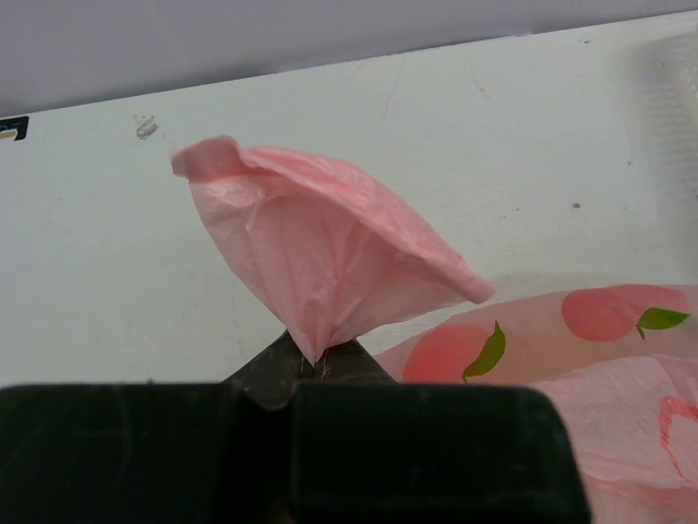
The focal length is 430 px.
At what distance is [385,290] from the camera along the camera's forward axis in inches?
4.66

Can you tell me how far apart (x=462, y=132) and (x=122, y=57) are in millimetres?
384

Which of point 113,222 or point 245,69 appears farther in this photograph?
point 245,69

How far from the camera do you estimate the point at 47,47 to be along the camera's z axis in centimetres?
45.0

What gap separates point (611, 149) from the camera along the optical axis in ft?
1.396

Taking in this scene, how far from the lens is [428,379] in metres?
0.305

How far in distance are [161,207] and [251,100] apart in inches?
6.25

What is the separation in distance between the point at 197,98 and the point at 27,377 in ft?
1.129

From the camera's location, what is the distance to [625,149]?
0.424 m

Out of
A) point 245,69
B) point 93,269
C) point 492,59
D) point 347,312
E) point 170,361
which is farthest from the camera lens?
point 245,69

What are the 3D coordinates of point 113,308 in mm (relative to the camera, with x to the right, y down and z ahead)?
(-227, 42, 425)

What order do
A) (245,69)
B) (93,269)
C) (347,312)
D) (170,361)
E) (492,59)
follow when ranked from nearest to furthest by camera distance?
(347,312) → (170,361) → (93,269) → (492,59) → (245,69)

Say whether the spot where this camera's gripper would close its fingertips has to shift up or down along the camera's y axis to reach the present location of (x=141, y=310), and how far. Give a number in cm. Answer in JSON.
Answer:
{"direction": "down", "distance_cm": 2.7}

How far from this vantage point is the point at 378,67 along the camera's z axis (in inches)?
19.20

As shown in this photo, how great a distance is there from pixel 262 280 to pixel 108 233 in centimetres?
40.4

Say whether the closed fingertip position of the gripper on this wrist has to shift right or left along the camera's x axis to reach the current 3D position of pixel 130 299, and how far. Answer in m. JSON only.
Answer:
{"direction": "left", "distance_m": 0.205}

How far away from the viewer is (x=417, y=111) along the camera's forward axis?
1.517ft

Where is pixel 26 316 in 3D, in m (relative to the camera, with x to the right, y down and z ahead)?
(-0.320, 0.051, 0.432)

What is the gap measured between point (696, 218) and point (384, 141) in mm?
304

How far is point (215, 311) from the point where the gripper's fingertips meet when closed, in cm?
28.8

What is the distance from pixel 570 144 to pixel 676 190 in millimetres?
105

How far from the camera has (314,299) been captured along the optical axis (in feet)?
0.385

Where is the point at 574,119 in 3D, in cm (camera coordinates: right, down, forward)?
(24.2, -15.2, 44.0)

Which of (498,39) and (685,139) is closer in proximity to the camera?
(685,139)

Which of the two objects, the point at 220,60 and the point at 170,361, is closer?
the point at 170,361

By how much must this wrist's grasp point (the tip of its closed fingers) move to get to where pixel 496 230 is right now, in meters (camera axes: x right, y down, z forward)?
(0.155, -0.051, 0.261)

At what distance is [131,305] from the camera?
1.390 feet
